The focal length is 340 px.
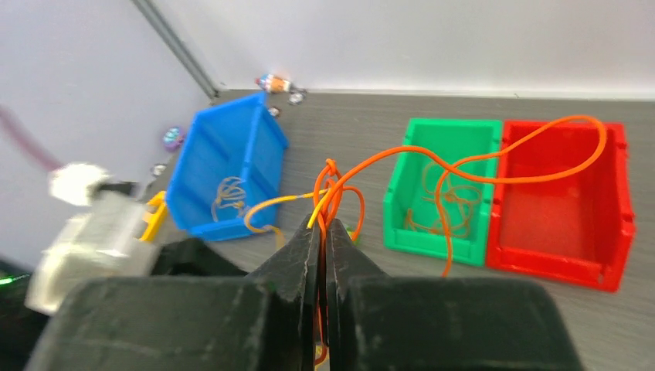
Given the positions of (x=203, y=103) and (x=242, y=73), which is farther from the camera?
(x=203, y=103)

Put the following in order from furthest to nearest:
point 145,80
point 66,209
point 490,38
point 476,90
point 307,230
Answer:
point 145,80
point 66,209
point 476,90
point 490,38
point 307,230

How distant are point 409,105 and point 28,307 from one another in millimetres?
571

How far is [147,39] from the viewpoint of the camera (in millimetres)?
757

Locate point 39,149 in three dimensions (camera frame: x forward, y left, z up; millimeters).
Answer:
(620, 544, 70)

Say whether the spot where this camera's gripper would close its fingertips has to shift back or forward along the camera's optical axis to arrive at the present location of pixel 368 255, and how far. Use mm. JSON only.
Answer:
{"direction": "forward", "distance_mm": 320}

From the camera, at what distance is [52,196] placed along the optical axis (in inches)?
25.63

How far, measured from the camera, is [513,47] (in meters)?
0.497

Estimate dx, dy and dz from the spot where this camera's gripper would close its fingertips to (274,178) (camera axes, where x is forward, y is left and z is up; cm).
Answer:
(43.7, 9.3, 3.2)

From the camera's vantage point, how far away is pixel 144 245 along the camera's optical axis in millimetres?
185

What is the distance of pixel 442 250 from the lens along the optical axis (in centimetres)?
39.5

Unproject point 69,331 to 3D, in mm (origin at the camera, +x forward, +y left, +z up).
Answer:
(31, 24, -14)

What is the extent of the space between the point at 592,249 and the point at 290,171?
452mm

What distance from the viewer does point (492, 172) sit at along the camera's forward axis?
388 mm

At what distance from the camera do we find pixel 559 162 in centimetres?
43.1

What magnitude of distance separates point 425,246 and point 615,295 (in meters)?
0.197

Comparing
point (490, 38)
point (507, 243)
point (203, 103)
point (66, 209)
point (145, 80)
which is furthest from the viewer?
point (203, 103)

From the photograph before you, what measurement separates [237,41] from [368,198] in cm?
47.5

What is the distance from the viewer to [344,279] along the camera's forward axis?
0.079 m

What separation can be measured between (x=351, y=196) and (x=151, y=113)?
56.2 cm

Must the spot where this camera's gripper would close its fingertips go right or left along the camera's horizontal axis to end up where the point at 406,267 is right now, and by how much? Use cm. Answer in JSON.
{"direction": "right", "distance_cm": 10.5}

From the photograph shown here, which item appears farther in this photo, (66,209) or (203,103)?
(203,103)

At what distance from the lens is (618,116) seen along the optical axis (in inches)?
18.01

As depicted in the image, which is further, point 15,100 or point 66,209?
point 66,209

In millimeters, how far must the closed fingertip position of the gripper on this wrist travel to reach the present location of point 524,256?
301

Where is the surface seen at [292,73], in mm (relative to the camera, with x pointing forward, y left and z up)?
(745, 83, 253)
